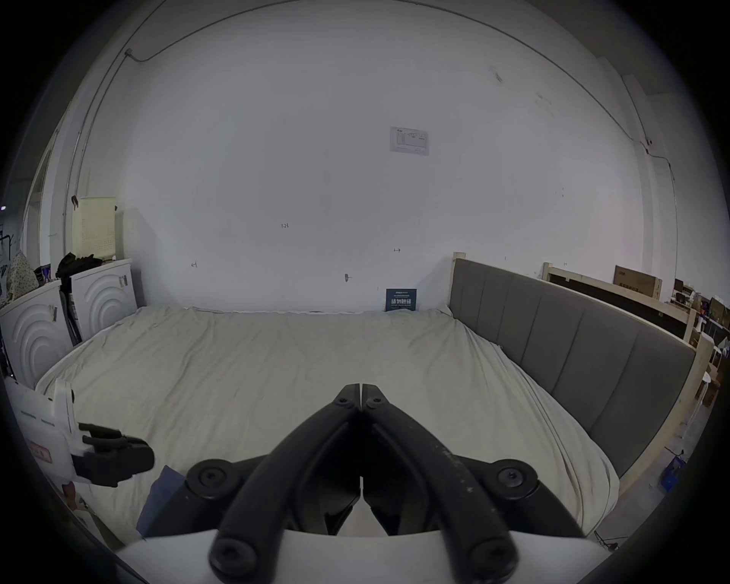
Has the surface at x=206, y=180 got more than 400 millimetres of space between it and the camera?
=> yes
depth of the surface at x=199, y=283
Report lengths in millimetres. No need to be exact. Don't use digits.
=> one thousand one hundred two millimetres
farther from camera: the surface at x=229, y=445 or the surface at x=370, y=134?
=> the surface at x=370, y=134
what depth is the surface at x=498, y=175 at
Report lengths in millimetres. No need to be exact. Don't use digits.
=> one thousand sixty-six millimetres
